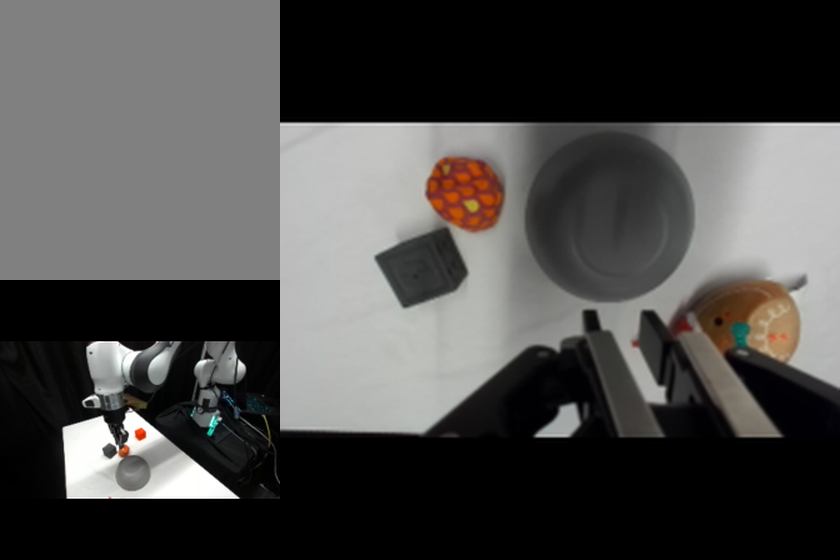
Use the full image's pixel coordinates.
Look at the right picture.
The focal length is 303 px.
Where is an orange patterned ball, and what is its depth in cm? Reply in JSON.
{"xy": [465, 193], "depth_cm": 26.7}
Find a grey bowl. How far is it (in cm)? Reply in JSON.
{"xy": [609, 215], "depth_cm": 26.2}
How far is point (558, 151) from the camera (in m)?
0.298
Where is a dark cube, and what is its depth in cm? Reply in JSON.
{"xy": [420, 266], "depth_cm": 28.1}
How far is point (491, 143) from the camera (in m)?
0.295
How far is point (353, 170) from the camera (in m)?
0.296
